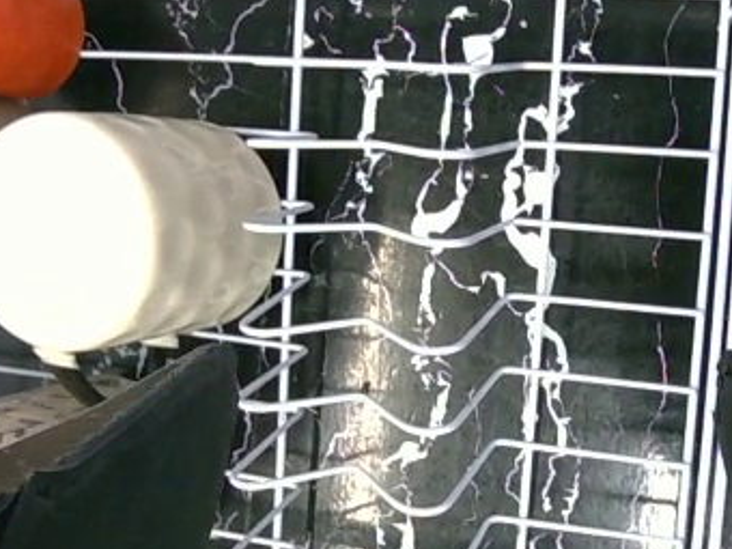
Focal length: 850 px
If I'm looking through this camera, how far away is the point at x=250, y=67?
39.4 cm
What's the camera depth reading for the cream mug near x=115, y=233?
29.1 cm
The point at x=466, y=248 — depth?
36.1 cm
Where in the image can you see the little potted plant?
no little potted plant in view
